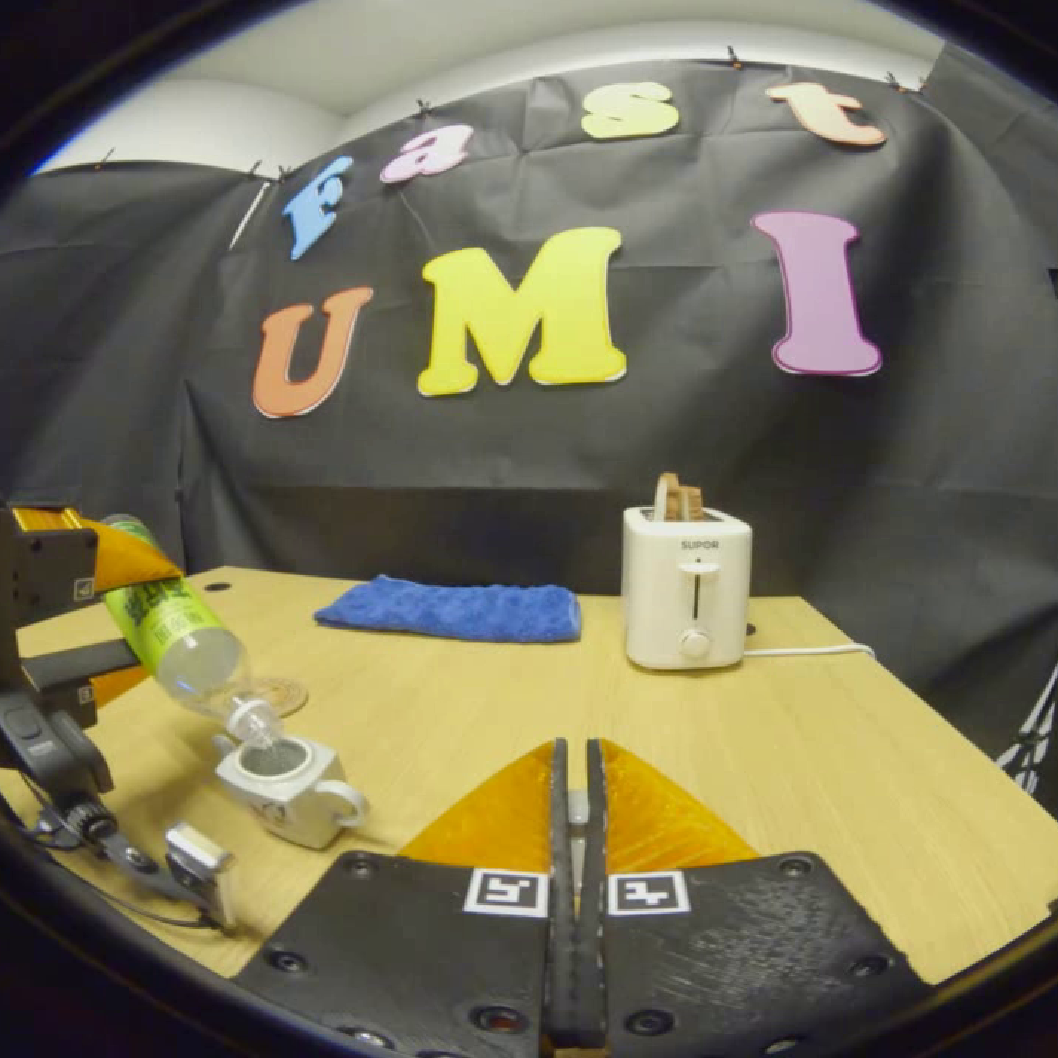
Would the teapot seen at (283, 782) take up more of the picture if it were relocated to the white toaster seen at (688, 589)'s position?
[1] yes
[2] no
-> 2
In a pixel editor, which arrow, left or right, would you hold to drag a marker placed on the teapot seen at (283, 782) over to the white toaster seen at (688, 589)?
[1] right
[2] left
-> 1
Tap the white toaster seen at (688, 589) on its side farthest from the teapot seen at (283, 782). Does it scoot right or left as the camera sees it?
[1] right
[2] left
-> 2
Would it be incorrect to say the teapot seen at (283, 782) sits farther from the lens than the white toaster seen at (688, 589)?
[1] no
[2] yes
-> 2
